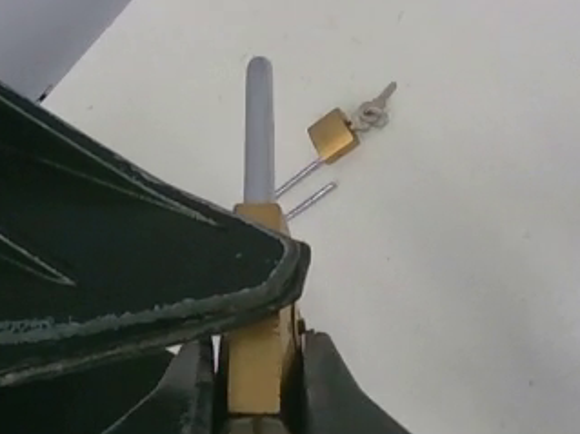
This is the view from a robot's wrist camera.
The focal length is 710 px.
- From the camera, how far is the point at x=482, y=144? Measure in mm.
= 429
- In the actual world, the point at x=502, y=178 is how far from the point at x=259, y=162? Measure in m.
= 0.29
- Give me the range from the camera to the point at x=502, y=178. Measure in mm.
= 415
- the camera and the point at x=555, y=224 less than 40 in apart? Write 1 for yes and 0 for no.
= 1
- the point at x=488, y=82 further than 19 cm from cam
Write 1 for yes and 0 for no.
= 1
